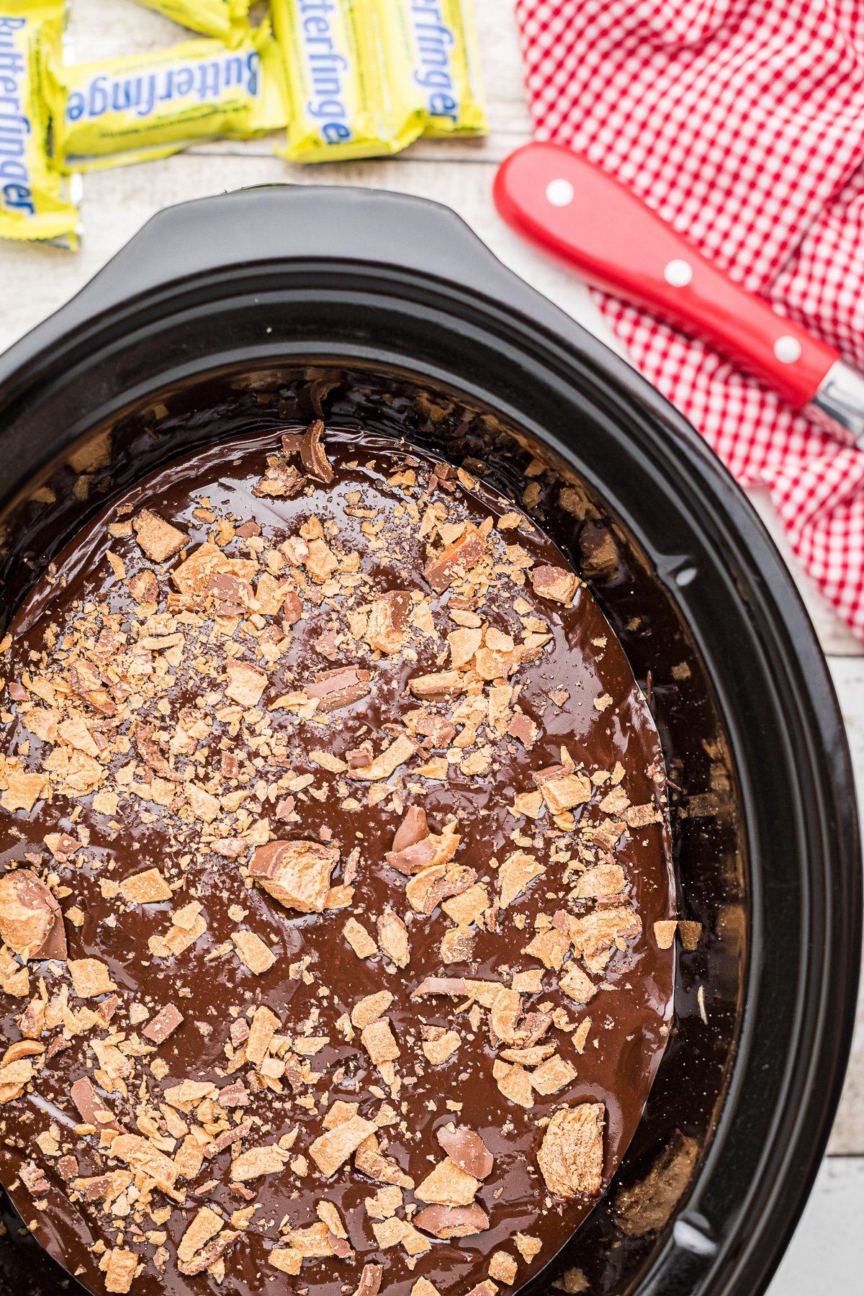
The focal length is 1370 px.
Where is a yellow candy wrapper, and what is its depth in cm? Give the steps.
Pixel: (163, 101)
Edge pixels: (52, 122), (283, 78)
Span in the image = √((283 − 52)² + (122 − 78)²) = 235 px
Physical span ≈ 7.2 cm
Distance = focal length × physical span ÷ span in the image = 1370 × 7.2 ÷ 235 = 42.0 cm
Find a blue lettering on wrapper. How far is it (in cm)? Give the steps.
Pixel: (165, 88)
Edge pixels: (66, 106), (258, 70)
Span in the image = √((258 − 66)² + (106 − 70)²) = 195 px
Physical span ≈ 6.0 cm
Distance = focal length × physical span ÷ span in the image = 1370 × 6.0 ÷ 195 = 42.2 cm
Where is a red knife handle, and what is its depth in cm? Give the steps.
Pixel: (653, 265)
Edge pixels: (502, 163), (819, 381)
Span in the image = √((819 − 502)² + (381 − 163)²) = 385 px
Physical span ≈ 11.7 cm
Distance = focal length × physical span ÷ span in the image = 1370 × 11.7 ÷ 385 = 41.6 cm
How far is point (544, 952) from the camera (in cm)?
41.0
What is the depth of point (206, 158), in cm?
42.7
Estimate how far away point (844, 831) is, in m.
0.383
